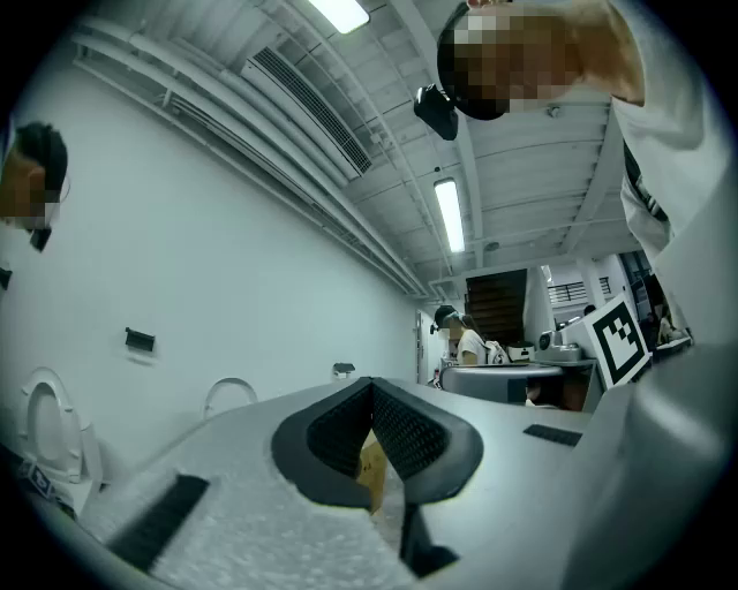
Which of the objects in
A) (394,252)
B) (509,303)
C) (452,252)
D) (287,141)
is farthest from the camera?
(509,303)

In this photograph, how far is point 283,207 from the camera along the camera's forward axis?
1.51 meters

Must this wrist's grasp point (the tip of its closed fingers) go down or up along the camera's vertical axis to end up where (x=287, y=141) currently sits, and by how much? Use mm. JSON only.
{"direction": "up", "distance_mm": 1153}

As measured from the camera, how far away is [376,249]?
7.457 feet

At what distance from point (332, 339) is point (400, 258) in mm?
1491

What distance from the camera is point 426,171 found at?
1535 millimetres

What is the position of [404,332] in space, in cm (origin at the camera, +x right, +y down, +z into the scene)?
(76.2, 86.9, 356.0)

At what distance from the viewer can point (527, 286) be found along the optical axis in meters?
2.91

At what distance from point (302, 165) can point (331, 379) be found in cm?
200.2

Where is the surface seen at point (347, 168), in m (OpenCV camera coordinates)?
(-0.177, -1.079, 1.347)

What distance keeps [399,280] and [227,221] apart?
2779 millimetres

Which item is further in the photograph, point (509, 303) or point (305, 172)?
point (509, 303)

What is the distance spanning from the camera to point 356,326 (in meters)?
2.23

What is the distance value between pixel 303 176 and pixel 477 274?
10.267 ft

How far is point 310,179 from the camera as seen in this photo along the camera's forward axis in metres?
1.37

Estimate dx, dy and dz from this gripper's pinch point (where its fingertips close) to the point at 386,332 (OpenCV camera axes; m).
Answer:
(0.316, 0.653, 2.803)

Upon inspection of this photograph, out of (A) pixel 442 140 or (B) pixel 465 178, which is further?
(B) pixel 465 178

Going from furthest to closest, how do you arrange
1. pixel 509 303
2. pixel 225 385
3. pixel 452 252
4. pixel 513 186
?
pixel 509 303 → pixel 452 252 → pixel 513 186 → pixel 225 385

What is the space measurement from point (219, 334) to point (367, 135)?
1962 mm

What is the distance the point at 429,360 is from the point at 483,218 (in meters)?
3.97

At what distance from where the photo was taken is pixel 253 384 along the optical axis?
104.5cm

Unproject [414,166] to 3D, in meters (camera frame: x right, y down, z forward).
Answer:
(0.470, -1.257, 1.507)

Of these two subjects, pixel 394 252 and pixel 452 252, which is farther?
pixel 452 252

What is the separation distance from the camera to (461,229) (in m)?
1.78

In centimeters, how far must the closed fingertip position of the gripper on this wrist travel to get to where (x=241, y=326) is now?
134.0

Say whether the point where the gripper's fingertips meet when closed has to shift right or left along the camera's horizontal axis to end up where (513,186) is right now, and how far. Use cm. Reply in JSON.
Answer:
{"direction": "right", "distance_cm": 157.7}

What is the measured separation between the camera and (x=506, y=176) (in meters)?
1.33
